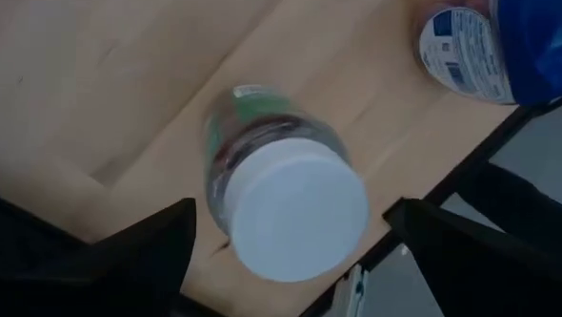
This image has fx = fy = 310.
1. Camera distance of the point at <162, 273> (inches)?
Approx. 3.1 inches
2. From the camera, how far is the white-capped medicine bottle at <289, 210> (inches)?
Approx. 4.2 inches
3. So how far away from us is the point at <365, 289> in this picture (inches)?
Approx. 11.6 inches
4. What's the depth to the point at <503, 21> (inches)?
Approx. 5.8 inches
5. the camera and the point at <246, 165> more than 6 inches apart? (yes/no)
No
